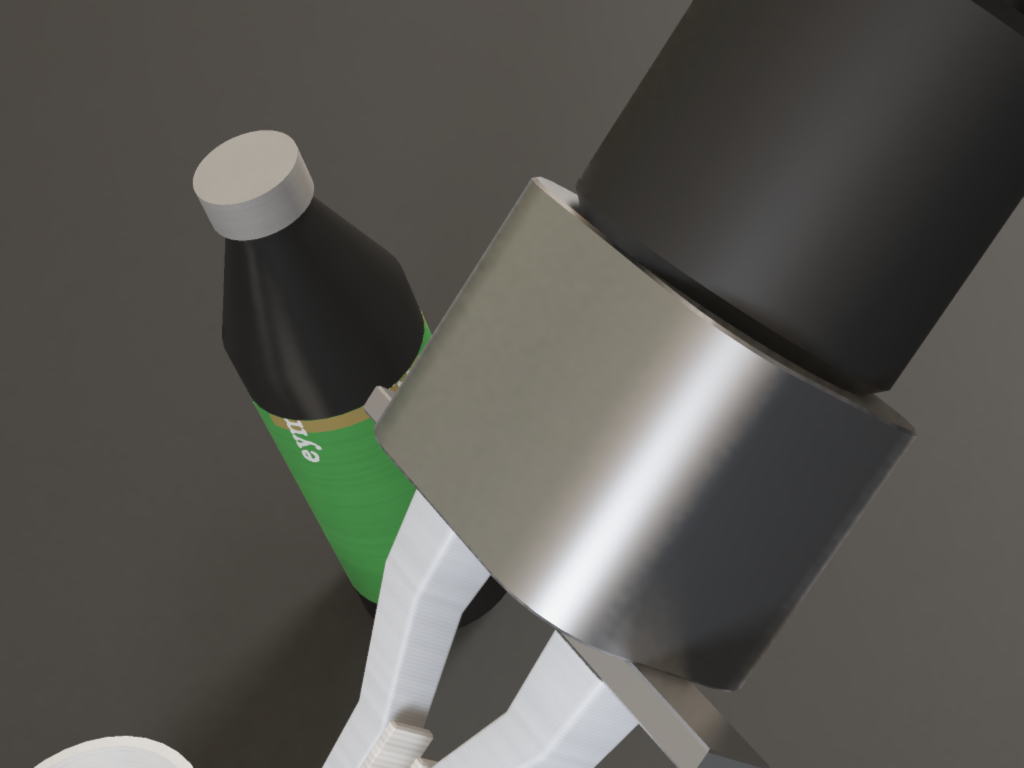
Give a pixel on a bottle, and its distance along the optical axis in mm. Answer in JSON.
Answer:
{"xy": [318, 344], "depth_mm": 532}

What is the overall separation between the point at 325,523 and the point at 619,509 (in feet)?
1.01

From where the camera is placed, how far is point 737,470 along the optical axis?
0.30m

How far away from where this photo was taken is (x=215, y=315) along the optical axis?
2.504ft

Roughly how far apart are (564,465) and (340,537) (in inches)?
11.81

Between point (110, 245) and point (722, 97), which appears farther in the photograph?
point (110, 245)

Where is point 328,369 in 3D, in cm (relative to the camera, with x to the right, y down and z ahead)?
(-5.1, -0.4, 53.5)

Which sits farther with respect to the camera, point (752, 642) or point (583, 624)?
point (752, 642)

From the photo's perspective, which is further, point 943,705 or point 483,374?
point 943,705

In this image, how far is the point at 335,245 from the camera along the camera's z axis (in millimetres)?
531

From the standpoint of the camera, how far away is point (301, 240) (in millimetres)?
524

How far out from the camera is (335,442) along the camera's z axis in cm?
55.5

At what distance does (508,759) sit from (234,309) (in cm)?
24.3

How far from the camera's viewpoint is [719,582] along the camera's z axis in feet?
1.01

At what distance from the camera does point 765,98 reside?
296mm

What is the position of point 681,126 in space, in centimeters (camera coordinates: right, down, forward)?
(2.7, -4.1, 30.3)

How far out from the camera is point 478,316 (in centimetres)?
32.8

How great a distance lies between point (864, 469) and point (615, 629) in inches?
1.93
